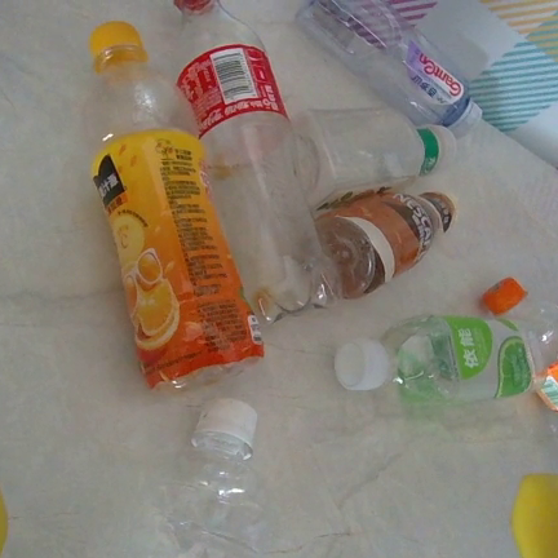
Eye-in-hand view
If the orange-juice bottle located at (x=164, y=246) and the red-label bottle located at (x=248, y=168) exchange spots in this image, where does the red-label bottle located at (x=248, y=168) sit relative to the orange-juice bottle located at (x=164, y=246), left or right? left
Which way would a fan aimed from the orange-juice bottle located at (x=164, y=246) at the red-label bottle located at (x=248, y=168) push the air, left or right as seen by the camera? right
